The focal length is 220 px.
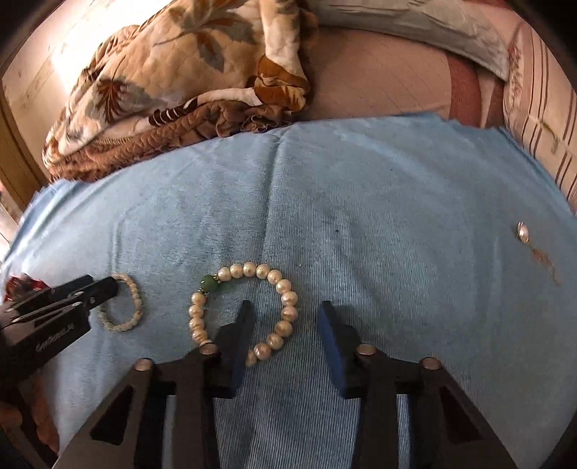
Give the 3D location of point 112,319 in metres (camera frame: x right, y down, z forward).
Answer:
(-0.146, 0.059, 0.139)

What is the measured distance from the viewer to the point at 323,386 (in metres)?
0.099

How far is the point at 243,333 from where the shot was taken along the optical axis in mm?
93

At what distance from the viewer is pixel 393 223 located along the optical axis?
15.0 centimetres

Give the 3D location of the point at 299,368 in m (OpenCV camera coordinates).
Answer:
(0.008, 0.064, 0.108)

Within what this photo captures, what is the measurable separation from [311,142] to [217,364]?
0.782 ft

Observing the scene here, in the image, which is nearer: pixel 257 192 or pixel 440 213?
pixel 440 213

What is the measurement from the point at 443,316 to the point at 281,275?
10.7 centimetres

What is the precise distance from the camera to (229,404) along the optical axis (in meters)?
0.099

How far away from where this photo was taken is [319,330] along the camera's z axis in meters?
0.115

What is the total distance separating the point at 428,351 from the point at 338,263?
0.081 meters

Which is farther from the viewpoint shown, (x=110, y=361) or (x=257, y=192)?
(x=257, y=192)

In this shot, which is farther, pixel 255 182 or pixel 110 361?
pixel 255 182

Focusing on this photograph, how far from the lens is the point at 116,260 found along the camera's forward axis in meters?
0.175

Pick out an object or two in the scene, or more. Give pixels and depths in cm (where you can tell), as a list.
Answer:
- plain bracelet (136,299)
- green bead (209,283): 14.0 cm
- small pearl earring (523,233)
- thin chain (545,262)

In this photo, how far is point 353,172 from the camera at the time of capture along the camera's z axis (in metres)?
0.191

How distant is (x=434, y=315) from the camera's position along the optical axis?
0.107 m

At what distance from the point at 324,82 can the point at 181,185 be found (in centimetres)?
24.6
